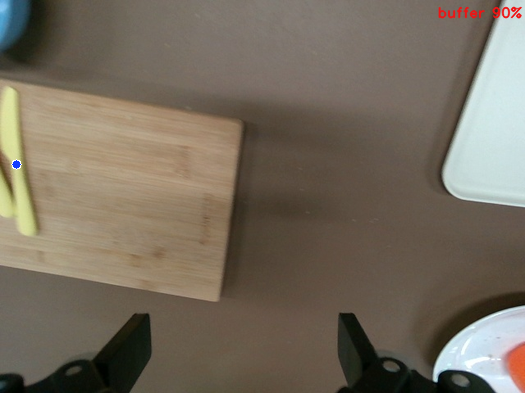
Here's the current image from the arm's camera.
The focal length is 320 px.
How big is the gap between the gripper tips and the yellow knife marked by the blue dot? 0.336 metres.
